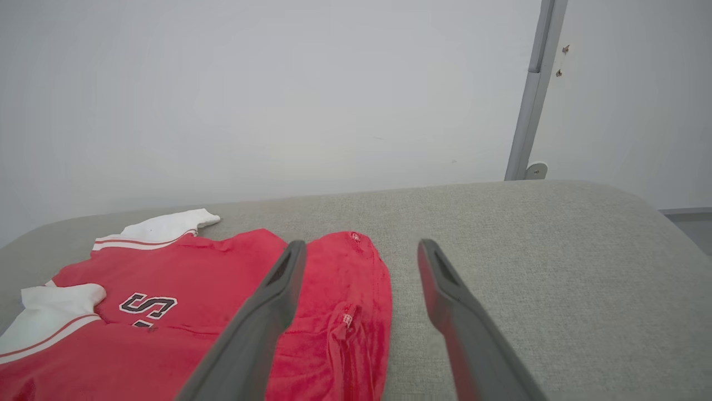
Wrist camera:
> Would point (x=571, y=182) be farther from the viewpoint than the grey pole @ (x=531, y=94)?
no
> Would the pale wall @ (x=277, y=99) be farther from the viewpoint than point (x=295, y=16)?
yes
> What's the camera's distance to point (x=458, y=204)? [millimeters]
~359 mm
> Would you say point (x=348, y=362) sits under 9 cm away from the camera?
no
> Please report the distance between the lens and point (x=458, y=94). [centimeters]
~47 cm
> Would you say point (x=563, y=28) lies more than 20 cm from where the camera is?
yes
